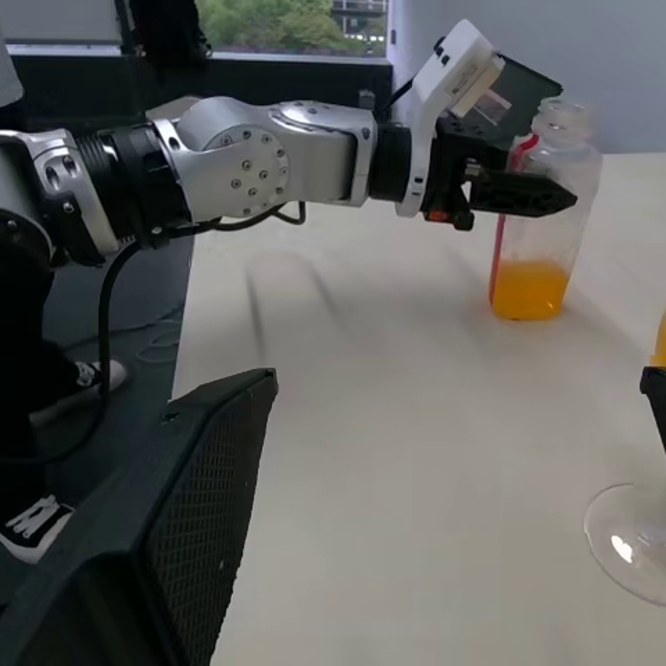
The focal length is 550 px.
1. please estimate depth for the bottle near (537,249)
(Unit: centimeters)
39.0 centimetres
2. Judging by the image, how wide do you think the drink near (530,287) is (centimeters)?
5.5 centimetres
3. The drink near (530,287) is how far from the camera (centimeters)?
40.8 centimetres
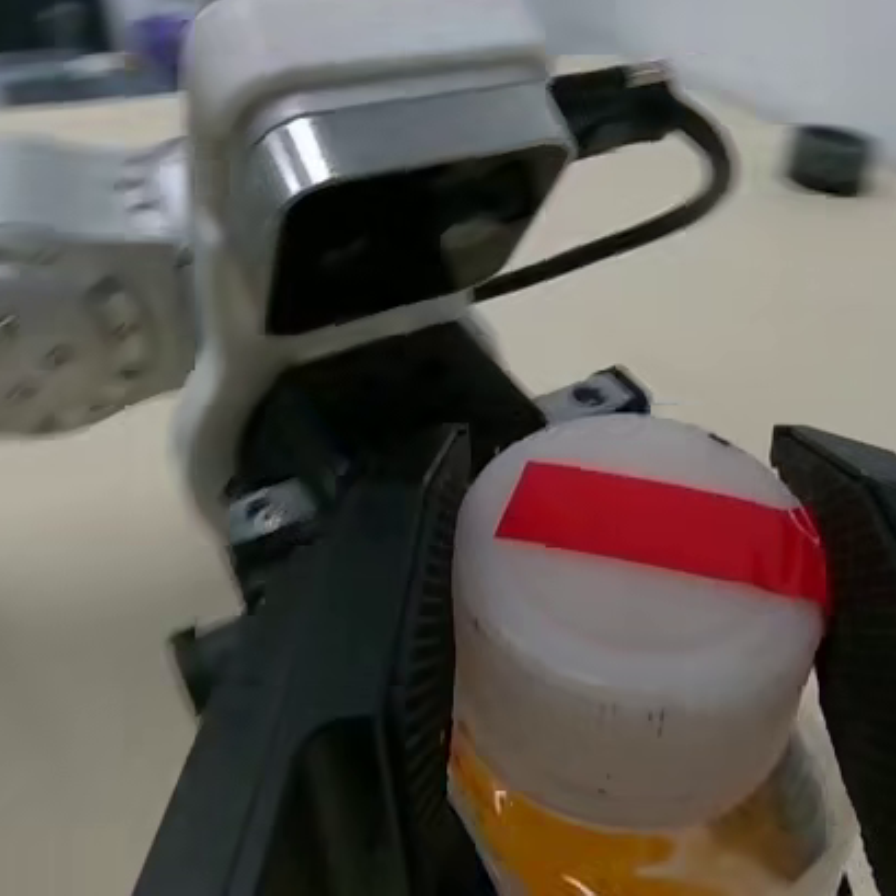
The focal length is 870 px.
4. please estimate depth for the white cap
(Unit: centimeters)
8.1 centimetres
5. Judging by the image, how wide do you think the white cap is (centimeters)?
3.4 centimetres
